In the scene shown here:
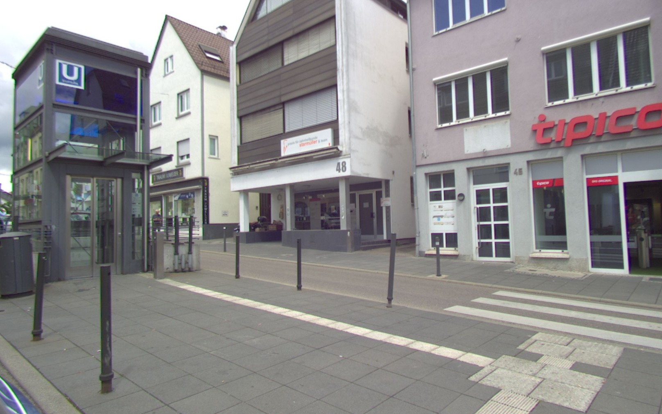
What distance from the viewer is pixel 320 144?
16.5 meters

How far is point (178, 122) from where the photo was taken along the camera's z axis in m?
24.7

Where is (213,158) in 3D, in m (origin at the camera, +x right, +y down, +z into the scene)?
(-6.69, -2.71, 23.47)

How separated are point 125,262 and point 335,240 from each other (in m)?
8.30

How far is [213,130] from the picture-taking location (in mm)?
23479

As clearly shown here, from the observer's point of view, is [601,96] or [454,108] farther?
[454,108]

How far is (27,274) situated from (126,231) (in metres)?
2.32

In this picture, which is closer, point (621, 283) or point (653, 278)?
point (621, 283)

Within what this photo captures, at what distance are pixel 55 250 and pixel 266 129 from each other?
12.2 meters

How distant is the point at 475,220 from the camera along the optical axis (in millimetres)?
12408

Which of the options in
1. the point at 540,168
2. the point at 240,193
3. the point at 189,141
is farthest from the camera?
the point at 189,141

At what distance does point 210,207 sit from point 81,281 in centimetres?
1524

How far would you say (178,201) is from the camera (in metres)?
24.8

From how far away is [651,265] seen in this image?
431 inches

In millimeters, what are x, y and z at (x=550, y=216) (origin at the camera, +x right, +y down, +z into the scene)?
(5965, 256, 10979)

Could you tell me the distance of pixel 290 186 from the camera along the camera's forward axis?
59.7 feet

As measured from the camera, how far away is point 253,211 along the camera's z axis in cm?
2528

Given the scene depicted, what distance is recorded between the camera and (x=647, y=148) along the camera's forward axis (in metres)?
9.55

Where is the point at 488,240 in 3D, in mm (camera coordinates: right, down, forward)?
(4701, 964, 12103)

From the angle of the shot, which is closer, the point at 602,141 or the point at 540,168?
the point at 602,141

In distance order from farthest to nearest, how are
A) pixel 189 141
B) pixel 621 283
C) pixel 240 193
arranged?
1. pixel 189 141
2. pixel 240 193
3. pixel 621 283

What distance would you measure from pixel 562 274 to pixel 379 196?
922 centimetres

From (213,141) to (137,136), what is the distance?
577 inches
